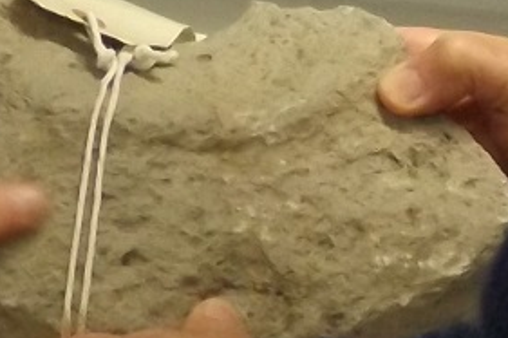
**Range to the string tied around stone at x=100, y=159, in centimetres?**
about 77.1 centimetres

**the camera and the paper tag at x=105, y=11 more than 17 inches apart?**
yep

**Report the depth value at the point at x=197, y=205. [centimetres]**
about 77.0 centimetres

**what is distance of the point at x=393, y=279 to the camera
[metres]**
about 0.770 metres

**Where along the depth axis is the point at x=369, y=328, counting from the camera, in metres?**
about 0.774 metres

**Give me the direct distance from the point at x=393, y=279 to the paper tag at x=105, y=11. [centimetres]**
about 14.6 centimetres

